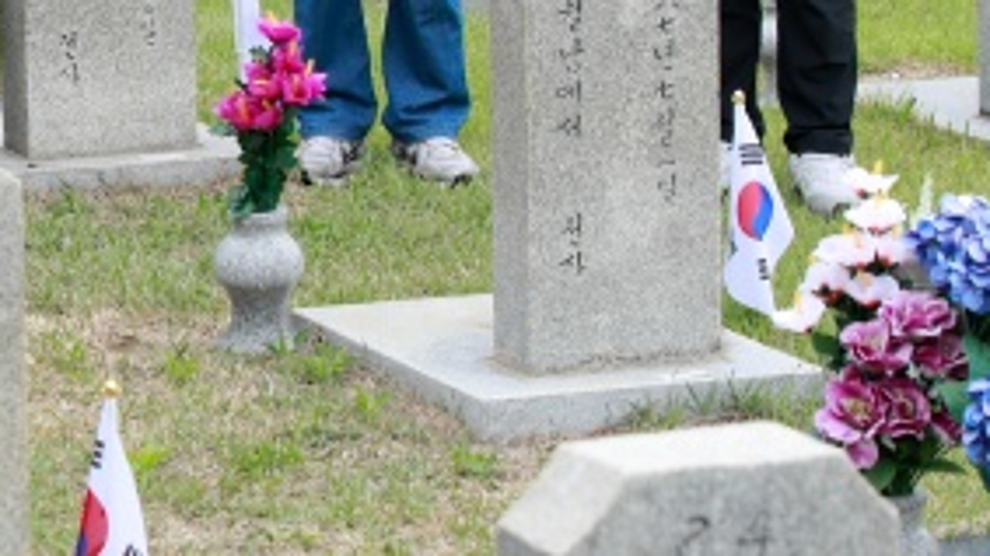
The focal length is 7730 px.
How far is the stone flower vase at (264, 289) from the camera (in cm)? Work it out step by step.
Opposite edges: (253, 213), (267, 351)
Real size ~ 26.4 cm
Size in the image = sqrt((267 - 253)**2 + (351 - 213)**2) = 139 px
Distance = focal length * real size / size in the image = 7730 * 26.4 / 139 = 1468.1 cm
